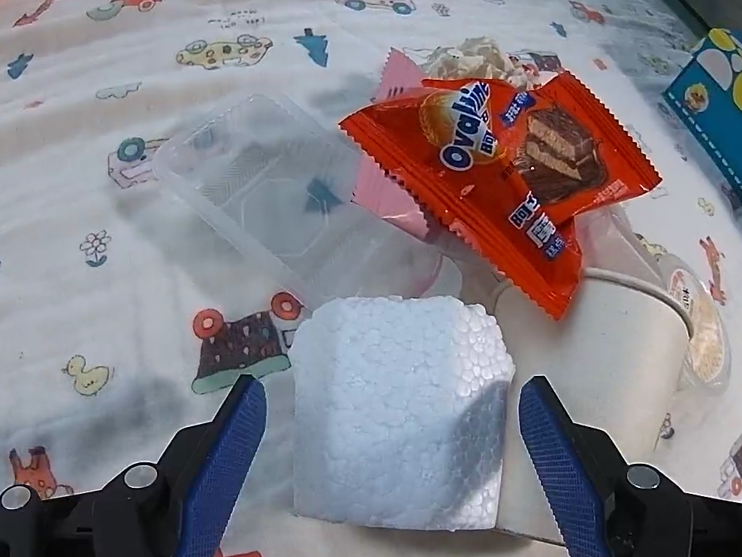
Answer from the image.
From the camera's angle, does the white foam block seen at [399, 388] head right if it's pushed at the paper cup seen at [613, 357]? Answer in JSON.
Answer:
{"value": "yes"}
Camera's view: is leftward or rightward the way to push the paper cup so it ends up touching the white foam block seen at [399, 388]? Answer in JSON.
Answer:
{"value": "leftward"}
